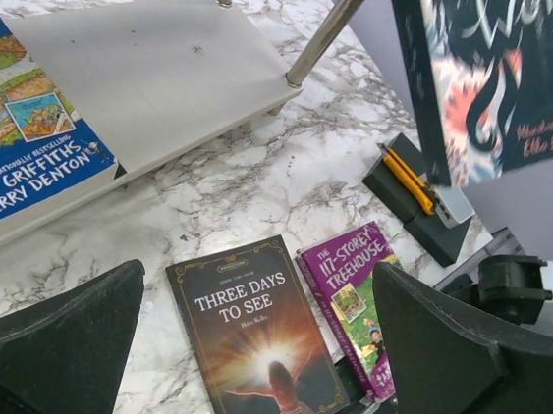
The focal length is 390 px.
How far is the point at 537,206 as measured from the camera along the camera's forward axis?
0.732m

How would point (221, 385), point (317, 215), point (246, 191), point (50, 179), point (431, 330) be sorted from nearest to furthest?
1. point (431, 330)
2. point (50, 179)
3. point (221, 385)
4. point (246, 191)
5. point (317, 215)

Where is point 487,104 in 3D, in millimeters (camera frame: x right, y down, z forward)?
(112, -55, 205)

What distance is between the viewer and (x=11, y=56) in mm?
322

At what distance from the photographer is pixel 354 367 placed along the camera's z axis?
45.7 cm

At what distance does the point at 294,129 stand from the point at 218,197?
7.88 inches

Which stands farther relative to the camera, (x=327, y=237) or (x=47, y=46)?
(x=327, y=237)

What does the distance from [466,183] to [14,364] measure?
0.212 meters

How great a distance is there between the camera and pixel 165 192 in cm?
45.2

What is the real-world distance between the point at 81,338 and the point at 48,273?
0.985 ft

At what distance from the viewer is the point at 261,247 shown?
46.3cm

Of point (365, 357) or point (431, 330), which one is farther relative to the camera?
point (365, 357)

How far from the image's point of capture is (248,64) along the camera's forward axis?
53.4 cm

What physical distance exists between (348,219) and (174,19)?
36.4cm

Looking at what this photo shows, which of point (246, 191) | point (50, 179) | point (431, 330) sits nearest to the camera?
point (431, 330)

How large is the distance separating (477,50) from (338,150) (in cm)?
44.7

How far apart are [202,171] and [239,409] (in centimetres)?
28.0

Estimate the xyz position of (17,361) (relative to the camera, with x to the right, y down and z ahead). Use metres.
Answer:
(-0.052, 0.031, 0.074)

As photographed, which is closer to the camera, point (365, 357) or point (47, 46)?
point (47, 46)

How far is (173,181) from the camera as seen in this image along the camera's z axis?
0.463 m

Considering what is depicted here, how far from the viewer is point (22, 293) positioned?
0.334 metres

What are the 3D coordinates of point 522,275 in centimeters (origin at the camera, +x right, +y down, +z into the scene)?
(30.9, 8.6, 47.7)

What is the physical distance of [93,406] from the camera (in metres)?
0.105
